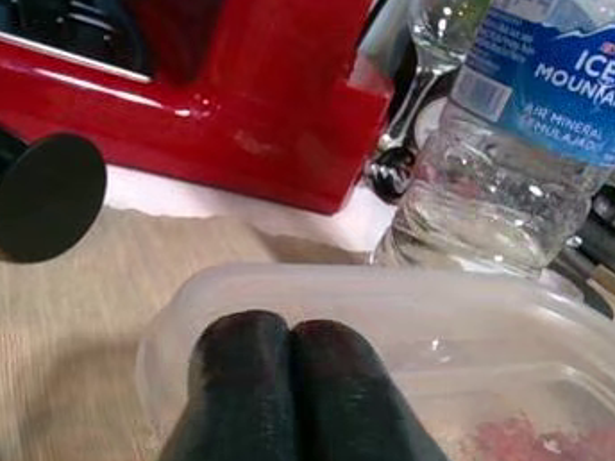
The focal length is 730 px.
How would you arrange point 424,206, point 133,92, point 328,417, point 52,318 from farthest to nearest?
point 133,92
point 424,206
point 52,318
point 328,417

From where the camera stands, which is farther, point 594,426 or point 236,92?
point 236,92

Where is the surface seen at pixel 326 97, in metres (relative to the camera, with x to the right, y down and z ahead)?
(0.009, -0.066, 0.373)

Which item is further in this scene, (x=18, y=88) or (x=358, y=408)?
(x=18, y=88)

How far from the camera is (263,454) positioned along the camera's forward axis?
0.216 ft

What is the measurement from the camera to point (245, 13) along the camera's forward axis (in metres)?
0.337

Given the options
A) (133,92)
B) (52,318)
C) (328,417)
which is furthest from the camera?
(133,92)

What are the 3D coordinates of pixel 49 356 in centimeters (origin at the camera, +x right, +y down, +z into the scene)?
(-7.5, 3.7, 20.2)

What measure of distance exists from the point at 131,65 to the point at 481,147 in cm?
18.2

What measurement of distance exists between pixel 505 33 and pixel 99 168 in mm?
142

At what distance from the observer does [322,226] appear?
39.3 centimetres

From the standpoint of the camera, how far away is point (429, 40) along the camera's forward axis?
0.509 metres

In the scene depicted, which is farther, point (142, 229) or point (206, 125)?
point (206, 125)

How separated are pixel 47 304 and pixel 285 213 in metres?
0.179

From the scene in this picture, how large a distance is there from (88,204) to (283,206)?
0.503 ft

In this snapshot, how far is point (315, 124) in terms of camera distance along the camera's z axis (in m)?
0.378

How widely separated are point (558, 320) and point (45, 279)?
171 mm

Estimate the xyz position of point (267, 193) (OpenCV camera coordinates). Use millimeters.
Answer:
(-22, -18, 385)

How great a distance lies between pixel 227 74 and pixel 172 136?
0.129 feet

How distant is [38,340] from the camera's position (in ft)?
0.679

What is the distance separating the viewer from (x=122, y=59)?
1.177 feet

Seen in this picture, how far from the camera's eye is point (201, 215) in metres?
0.337

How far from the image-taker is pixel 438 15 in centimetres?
51.2
